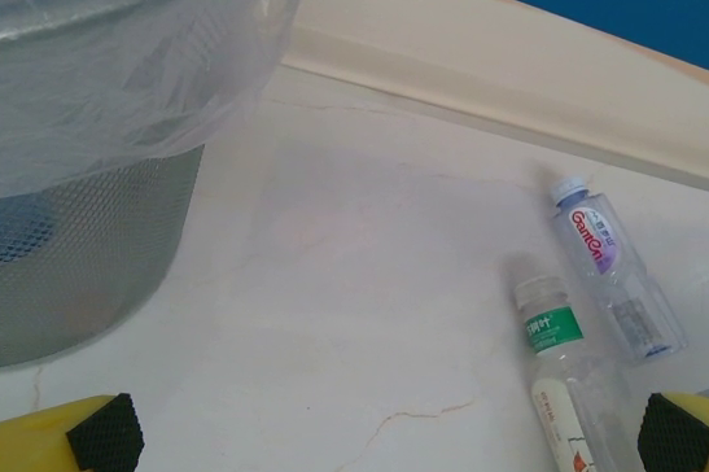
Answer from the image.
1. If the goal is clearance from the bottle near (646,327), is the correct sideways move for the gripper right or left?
left
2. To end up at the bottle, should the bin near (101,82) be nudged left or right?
right
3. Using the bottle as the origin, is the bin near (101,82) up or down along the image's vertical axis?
up
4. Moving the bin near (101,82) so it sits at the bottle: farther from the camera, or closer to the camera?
farther
